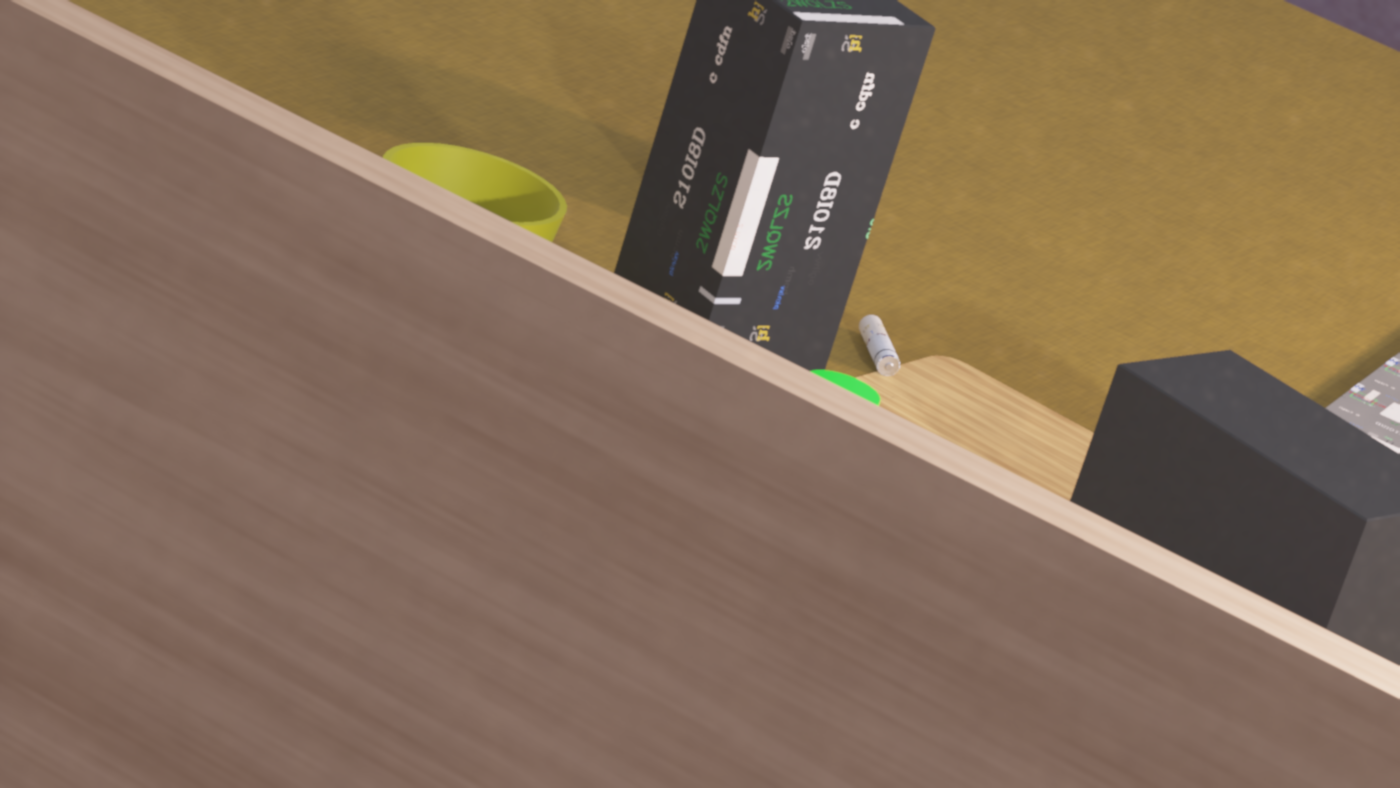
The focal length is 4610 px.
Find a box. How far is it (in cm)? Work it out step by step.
Position in the image: (774, 164)
Endpoints: (659, 122), (881, 194)
Span in pixels = sqrt((881 - 659)**2 + (194 - 122)**2) = 233 px
True span ~ 9.4 cm
Distance from the camera = focal length * true span / span in pixels = 4610 * 9.4 / 233 = 186.0 cm
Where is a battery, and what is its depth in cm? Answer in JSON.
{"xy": [879, 345], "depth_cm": 205.8}
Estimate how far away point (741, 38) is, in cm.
182.5
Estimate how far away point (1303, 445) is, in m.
1.850
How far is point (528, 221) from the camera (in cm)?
190.6
